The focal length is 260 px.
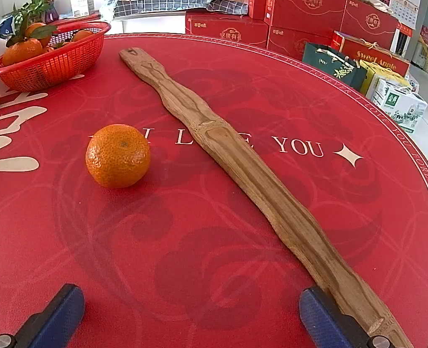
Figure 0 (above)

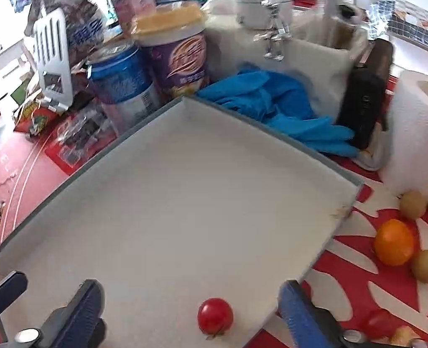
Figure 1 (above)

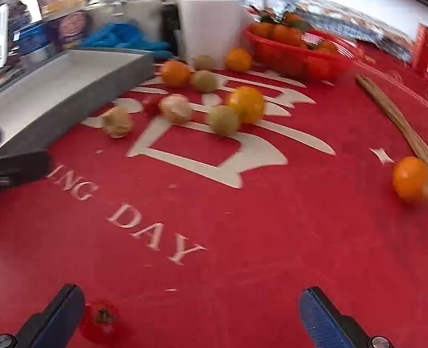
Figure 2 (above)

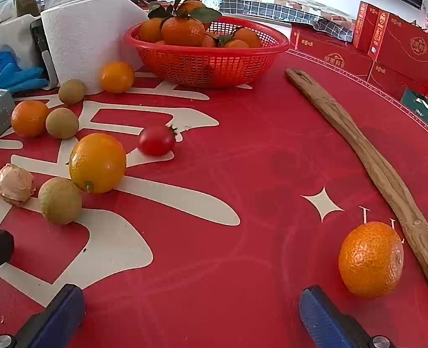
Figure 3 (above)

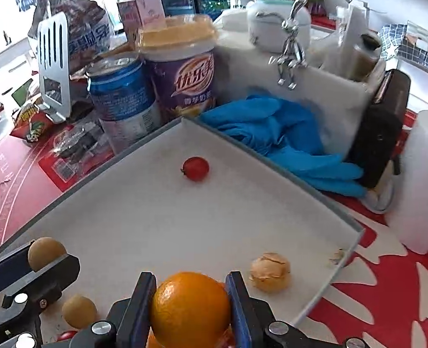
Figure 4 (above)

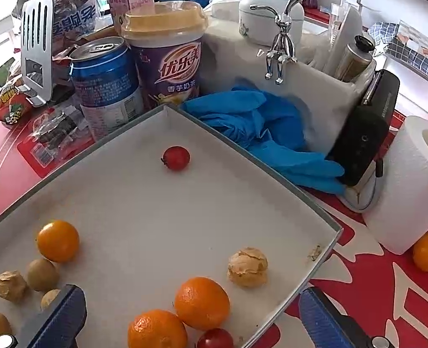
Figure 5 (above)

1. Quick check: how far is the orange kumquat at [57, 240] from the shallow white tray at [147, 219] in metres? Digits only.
0.075
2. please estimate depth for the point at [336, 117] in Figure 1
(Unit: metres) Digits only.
0.233
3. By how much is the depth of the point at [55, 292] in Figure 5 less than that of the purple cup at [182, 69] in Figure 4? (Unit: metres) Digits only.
0.085
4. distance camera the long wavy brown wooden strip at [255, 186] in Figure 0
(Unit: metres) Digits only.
0.144
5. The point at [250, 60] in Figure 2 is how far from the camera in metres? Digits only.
0.307
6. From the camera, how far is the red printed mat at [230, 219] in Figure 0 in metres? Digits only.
0.136
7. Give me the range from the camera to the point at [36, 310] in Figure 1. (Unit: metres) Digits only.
0.162
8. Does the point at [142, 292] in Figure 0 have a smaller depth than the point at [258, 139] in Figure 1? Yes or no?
Yes
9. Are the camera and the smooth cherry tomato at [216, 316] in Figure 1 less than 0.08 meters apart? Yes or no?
No
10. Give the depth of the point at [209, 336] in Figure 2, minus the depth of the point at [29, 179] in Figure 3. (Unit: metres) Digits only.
-0.025
